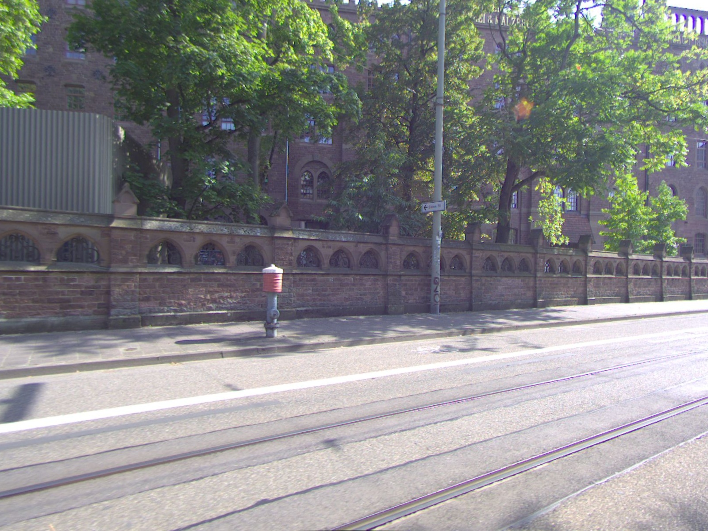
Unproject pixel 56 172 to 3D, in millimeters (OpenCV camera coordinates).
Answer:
(-6589, -1982, 9658)

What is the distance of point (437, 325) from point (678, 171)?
37551 mm

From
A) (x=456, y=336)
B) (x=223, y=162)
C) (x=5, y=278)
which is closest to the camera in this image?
(x=5, y=278)

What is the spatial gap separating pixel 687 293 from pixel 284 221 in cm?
2428

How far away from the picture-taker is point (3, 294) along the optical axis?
7.81 meters

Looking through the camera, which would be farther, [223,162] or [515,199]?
[515,199]

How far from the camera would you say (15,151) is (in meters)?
9.60

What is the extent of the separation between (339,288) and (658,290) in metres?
19.1

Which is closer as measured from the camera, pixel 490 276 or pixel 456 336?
pixel 456 336

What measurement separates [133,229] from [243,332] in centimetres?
308

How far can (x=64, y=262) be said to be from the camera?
8387mm

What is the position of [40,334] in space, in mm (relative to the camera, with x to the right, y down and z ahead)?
(-5553, 1181, 7697)

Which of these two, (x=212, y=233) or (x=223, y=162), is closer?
(x=212, y=233)

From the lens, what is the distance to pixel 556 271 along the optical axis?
17.5m

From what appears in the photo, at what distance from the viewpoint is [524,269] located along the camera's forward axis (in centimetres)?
1643

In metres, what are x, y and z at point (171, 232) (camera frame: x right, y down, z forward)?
(-3.94, -0.68, 9.38)

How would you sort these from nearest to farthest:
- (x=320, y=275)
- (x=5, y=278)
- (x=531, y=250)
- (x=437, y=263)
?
(x=5, y=278) → (x=320, y=275) → (x=437, y=263) → (x=531, y=250)

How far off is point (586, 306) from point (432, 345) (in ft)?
34.9

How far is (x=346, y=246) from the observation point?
11.9 meters

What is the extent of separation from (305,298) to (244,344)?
3.68m

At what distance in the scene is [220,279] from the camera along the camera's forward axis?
10.0 metres

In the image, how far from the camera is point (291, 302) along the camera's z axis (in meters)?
11.0

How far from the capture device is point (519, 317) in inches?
507
